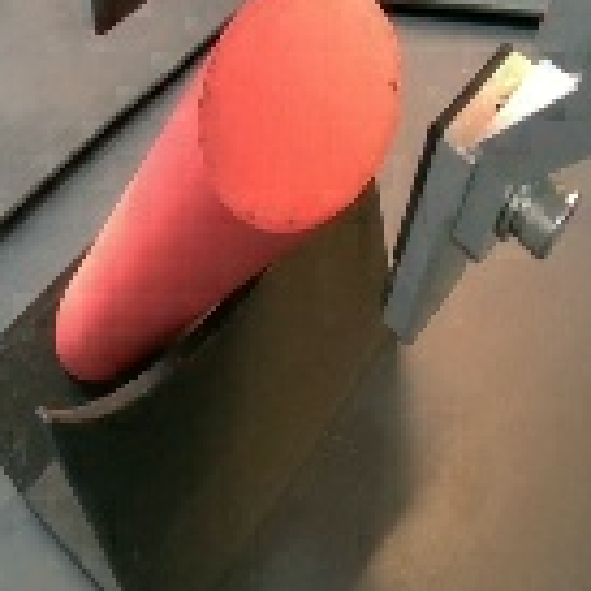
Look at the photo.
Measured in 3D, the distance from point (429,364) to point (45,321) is 14 cm.
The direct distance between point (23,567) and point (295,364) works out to 11 cm.
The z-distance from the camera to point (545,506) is 20 cm.
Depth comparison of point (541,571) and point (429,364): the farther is point (429,364).
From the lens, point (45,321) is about 25 cm away.
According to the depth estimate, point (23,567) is 22 cm from the camera.
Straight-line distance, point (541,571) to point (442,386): 6 cm.
